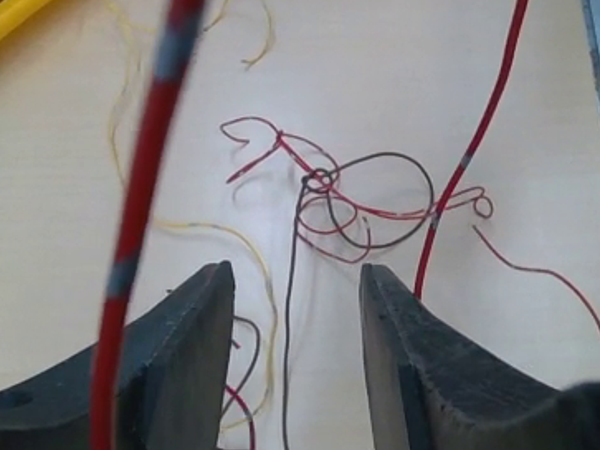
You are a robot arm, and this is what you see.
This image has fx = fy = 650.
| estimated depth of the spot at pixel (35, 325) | 36.0 cm |
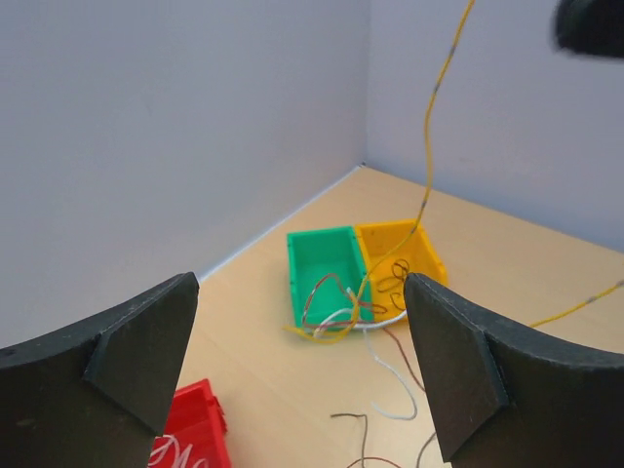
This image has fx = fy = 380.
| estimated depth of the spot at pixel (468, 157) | 84.0 cm |
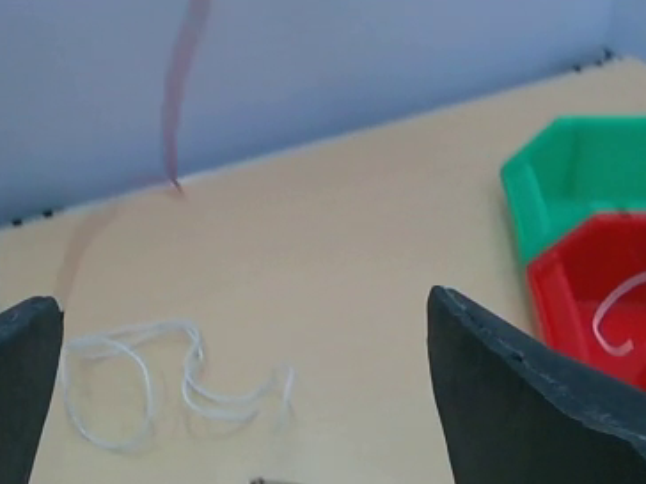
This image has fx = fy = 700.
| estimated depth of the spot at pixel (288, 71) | 70.0 cm |
